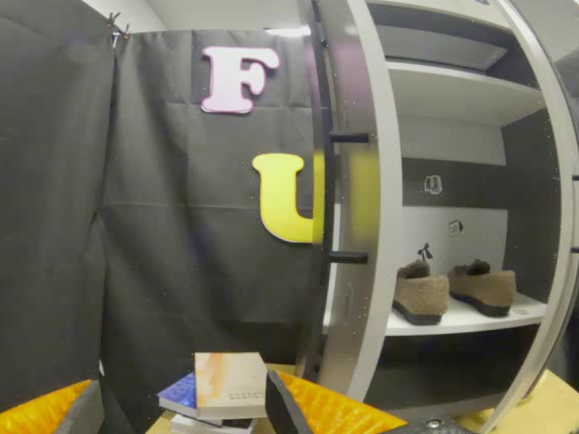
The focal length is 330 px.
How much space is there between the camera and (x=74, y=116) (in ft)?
2.58

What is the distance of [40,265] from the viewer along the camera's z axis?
68.3 cm

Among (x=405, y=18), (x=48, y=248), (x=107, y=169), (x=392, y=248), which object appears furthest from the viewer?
(x=107, y=169)

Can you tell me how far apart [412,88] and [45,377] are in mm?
1282

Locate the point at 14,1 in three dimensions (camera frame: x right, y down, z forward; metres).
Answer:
(-0.675, -0.727, 0.457)

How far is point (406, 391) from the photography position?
0.53 metres

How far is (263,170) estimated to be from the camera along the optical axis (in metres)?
0.98

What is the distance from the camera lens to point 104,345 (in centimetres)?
96.7

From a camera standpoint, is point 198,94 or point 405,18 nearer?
point 405,18

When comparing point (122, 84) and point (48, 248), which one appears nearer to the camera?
point (48, 248)

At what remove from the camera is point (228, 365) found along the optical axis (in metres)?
0.83

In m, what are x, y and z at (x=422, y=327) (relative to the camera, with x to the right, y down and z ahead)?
(0.231, 0.192, 0.470)

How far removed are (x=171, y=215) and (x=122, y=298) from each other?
37.7 cm

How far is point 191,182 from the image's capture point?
0.98 meters

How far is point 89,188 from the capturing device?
2.894ft

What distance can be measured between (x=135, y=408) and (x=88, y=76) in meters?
1.49

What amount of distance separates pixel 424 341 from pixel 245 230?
25.52 inches

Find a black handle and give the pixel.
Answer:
(336, 195)
